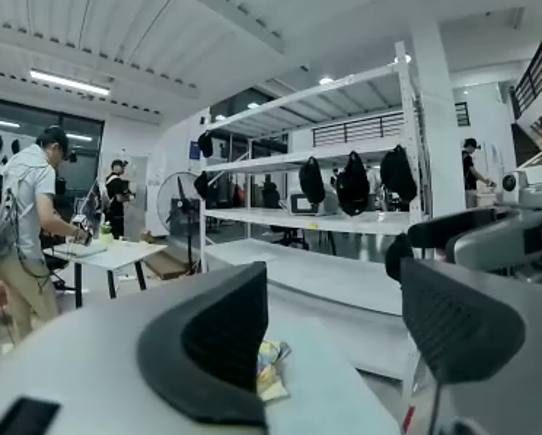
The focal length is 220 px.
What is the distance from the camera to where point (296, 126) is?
2018 millimetres

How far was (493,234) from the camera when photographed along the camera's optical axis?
106 mm

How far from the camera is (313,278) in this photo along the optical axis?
148.5 centimetres

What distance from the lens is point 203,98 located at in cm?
339.4

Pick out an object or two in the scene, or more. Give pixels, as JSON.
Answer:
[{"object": "table", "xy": [324, 413]}]

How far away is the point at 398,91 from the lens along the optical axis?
105.8 cm

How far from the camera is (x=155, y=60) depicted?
7.978ft

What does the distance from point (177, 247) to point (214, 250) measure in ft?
7.581

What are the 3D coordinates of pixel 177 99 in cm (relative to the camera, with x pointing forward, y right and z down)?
(376.4, -188.0, -207.3)

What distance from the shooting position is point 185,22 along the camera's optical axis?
5.592ft

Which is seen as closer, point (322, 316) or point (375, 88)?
point (375, 88)

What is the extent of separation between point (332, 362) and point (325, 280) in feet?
2.585

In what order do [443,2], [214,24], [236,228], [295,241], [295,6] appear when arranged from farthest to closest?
1. [236,228]
2. [295,241]
3. [214,24]
4. [295,6]
5. [443,2]

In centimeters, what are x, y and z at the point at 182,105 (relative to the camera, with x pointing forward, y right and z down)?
(398.0, -183.6, -206.5)

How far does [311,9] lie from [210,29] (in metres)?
1.104

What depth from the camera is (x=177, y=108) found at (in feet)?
13.818

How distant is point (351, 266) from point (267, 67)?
2.392 metres

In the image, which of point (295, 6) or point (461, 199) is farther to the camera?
point (295, 6)
